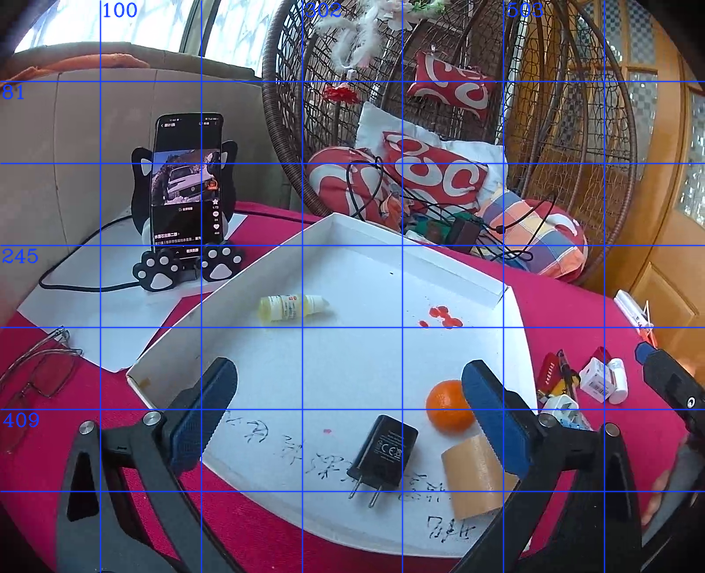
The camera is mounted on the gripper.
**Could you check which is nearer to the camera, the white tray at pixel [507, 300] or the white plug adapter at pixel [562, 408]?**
The white plug adapter.

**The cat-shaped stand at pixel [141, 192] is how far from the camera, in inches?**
8.1 in.

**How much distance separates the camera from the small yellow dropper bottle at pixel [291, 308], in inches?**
8.4 in.

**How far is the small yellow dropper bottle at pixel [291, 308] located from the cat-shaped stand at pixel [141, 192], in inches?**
7.9 in.

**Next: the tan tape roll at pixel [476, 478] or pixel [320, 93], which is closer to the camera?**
The tan tape roll at pixel [476, 478].

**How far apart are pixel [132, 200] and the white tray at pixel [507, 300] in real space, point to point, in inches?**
17.4 in.

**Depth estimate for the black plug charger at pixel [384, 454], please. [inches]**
5.3 in.

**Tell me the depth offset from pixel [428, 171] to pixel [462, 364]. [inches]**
-20.6 in.

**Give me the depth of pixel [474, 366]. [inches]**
3.9 in.

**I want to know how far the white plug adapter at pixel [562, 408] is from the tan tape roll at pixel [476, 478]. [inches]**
5.3 in.

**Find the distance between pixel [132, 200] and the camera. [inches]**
8.1 in.

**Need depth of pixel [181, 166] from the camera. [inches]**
8.0 in.

